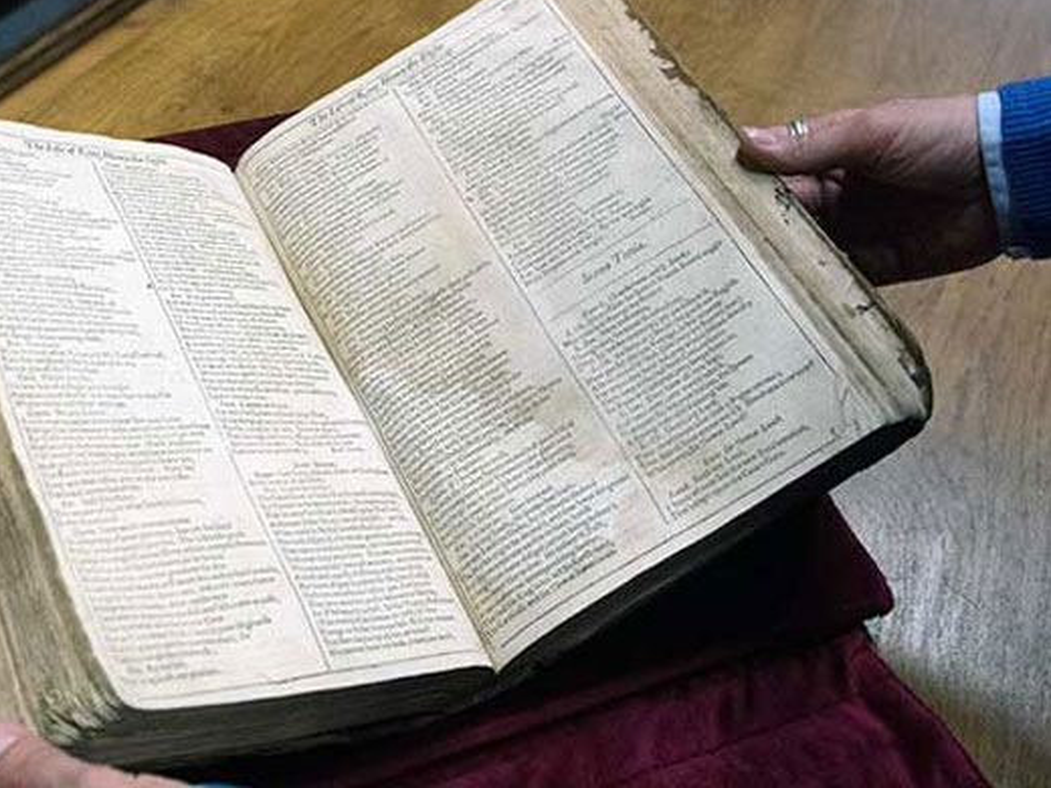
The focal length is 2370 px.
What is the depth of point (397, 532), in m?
1.029
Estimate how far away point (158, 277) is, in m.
1.078
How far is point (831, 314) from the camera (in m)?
1.020
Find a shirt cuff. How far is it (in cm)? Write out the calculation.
Location: (997, 168)
Opposite edges: (985, 93), (1009, 253)
Size in pixels = sqrt((1009 - 985)^2 + (253 - 93)^2) = 162 px
Actual size ≈ 7.9 cm
Distance = focal length * actual size / size in pixels = 2370 * 7.9 / 162 = 115.6 cm
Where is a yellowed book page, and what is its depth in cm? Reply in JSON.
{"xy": [182, 423], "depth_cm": 101.7}
